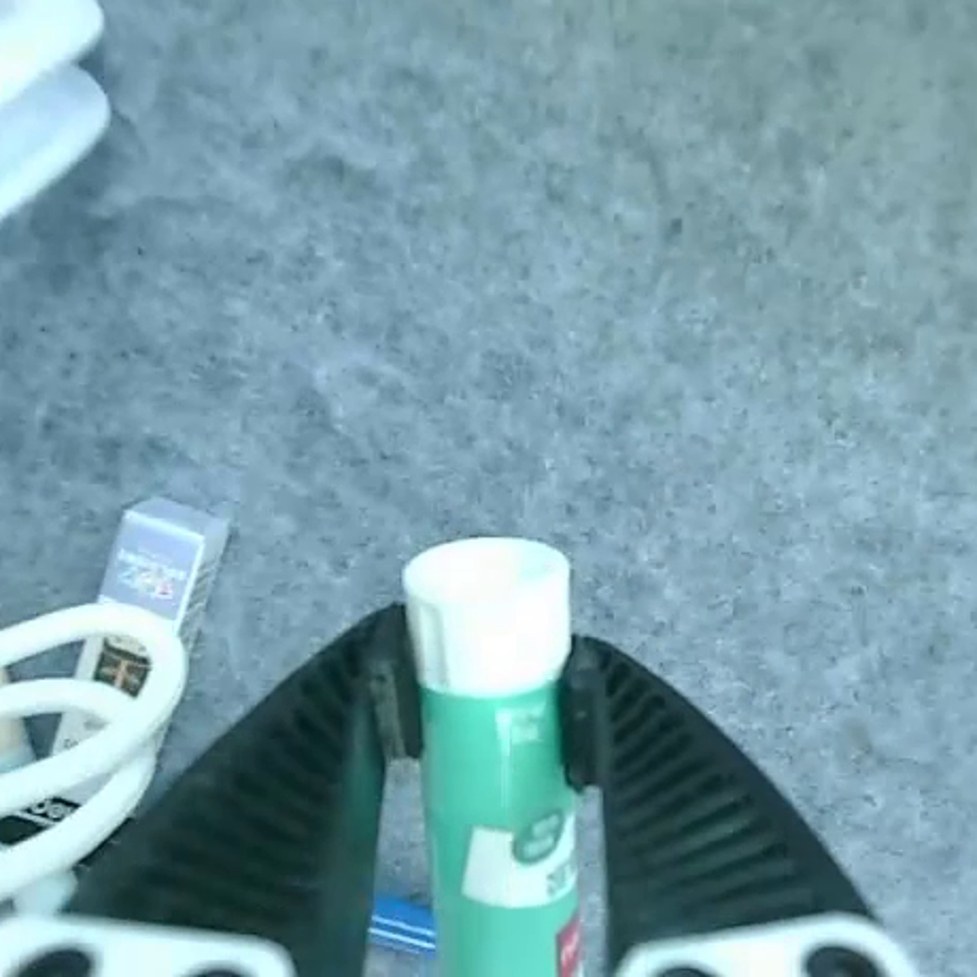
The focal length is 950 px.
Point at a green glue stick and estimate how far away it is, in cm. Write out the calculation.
Location: (489, 765)
Edge pixels: (422, 760), (564, 756)
Apparent size = sqrt((564 - 422)**2 + (760 - 756)**2) = 142 px
Physical size ~ 1.8 cm
Depth = focal length * physical size / apparent size = 950 * 1.8 / 142 = 12.0 cm
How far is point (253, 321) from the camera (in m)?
0.184
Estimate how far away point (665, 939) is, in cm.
7.7
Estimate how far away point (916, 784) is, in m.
0.209
